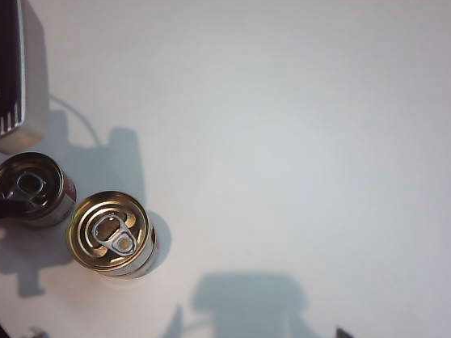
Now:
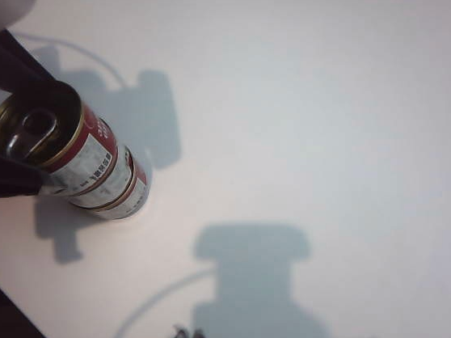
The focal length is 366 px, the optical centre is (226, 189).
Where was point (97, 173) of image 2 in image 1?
moved
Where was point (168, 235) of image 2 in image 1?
[168, 286]
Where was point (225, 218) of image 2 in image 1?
[223, 270]
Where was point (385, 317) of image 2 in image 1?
out of view
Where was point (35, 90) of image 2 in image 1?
moved
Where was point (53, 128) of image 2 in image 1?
moved
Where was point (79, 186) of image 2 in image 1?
moved
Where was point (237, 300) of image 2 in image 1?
out of view
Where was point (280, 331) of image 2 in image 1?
out of view
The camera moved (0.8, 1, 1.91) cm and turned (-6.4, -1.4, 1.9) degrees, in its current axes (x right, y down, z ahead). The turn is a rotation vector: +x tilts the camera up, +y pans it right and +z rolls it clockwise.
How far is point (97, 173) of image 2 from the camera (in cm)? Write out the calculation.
Same point in image 1: it moved, so can't triangulate
Estimated depth ~ 21.2 cm
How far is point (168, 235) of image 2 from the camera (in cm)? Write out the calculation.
Same point in image 1: (168, 286)
Lens distortion: small
Corrected for the turn = (168, 286) rotated by (6.4, 1.4, -1.9) degrees = (181, 245)
Disparity in x = 181 - 168 = 13 px
Pixels from centre = 181 - 226 = -45 px
Depth = (focal length * move right - pixels from centre * move ahead) / disparity = (366 * 0.8 - (-45) * 1.91) / 13 = (292.8 - (-85.95)) / 13 = 378.75 / 13 = 29.1 cm
